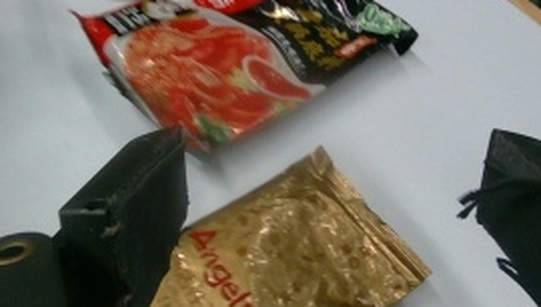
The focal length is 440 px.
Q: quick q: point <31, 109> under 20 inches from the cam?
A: Yes
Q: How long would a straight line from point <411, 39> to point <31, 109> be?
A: Measured point to point, point <411, 39> and point <31, 109> are 10.8 inches apart.
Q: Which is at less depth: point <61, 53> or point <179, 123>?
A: Comparing how far point <61, 53> and point <179, 123> are from the camera, the nearer is point <179, 123>.
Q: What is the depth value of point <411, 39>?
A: The distance between the lens and point <411, 39> is 12.8 inches.
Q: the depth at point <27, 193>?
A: From the viewpoint of this photo, point <27, 193> is 10.2 inches away.
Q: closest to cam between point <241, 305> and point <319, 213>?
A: The nearer to the camera, of point <241, 305> and point <319, 213>, is point <241, 305>.
